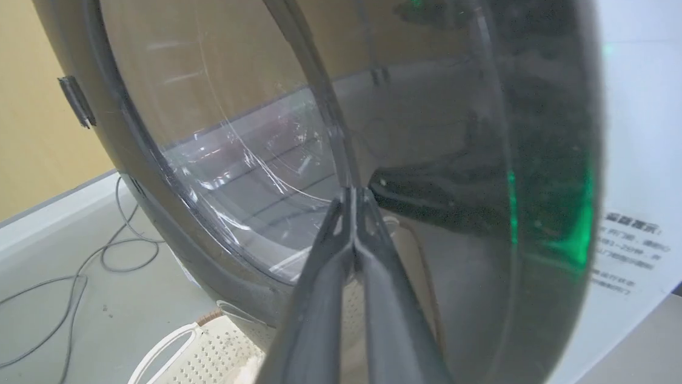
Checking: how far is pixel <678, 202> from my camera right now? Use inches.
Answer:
4.5 in.
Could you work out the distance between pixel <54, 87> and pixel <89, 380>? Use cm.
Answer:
73.8 cm.
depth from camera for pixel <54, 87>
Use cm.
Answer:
76.9 cm.
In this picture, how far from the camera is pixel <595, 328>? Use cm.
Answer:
16.6 cm.
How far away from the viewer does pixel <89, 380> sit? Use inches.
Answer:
21.5 in.
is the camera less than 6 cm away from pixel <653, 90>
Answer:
No.
